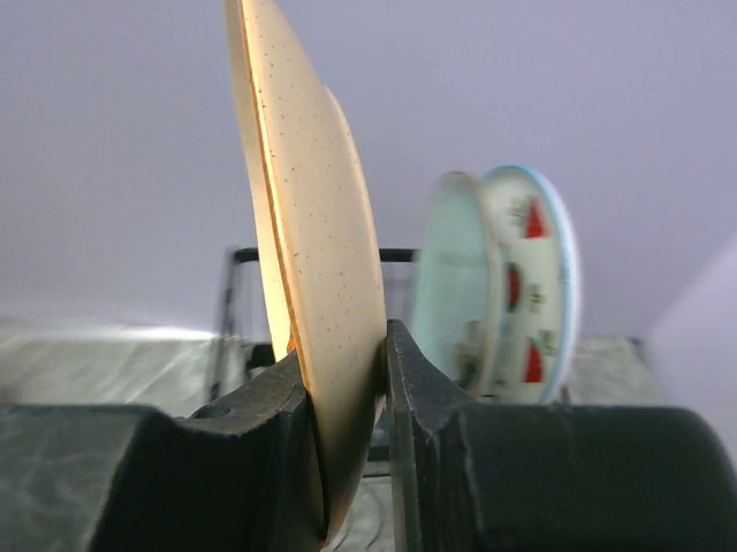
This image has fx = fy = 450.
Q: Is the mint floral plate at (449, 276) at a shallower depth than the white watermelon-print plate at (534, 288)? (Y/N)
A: N
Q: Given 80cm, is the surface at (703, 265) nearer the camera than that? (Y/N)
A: Y
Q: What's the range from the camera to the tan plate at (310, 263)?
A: roughly 9.2cm
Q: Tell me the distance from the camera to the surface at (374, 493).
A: roughly 51.2cm
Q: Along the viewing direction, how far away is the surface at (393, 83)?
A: roughly 40.5cm
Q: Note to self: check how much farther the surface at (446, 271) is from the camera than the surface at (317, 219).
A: roughly 28.9cm
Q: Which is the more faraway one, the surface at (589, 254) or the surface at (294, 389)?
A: the surface at (589, 254)
